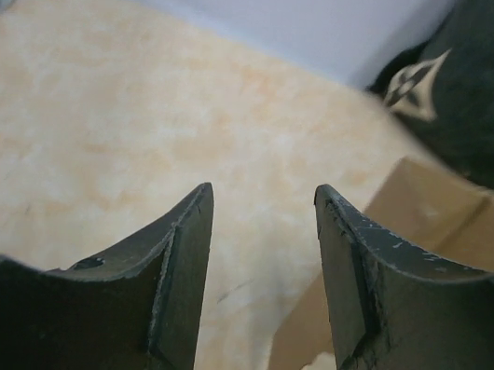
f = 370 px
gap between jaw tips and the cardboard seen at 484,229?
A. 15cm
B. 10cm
A
